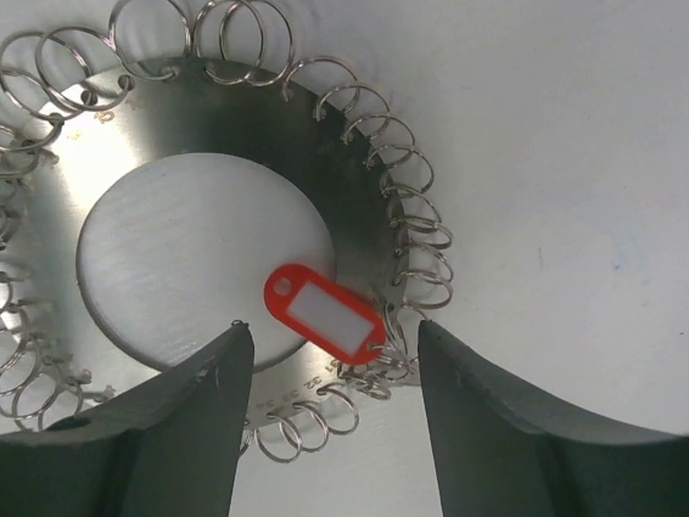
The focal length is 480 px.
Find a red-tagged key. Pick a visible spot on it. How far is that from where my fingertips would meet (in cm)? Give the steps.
Where the fingertips would meet: at (334, 333), depth ≈ 14.9 cm
Red-tagged key: at (308, 302), depth ≈ 17.0 cm
Forward = object depth - fingertip depth = 17.0 - 14.9 = 2.1 cm
Right of the fingertips ≈ -0.9 cm
Down from the fingertips ≈ -0.9 cm
Distance = √(forward² + right² + down²) = √(2.1² + (-0.9)² + (-0.9)²) = 2.5 cm
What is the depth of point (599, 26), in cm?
15.3
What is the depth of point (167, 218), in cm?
15.3
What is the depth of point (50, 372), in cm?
16.9
